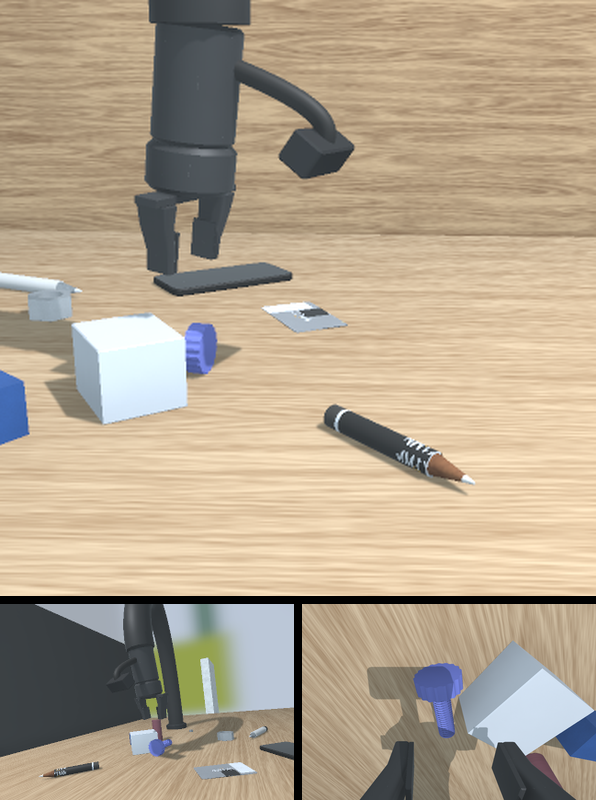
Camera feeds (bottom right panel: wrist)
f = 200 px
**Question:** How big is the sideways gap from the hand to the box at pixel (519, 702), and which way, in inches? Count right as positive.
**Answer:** 2

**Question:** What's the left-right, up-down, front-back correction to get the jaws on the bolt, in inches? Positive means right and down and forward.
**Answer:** 0, -1, 2

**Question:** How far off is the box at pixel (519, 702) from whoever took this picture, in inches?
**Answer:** 5

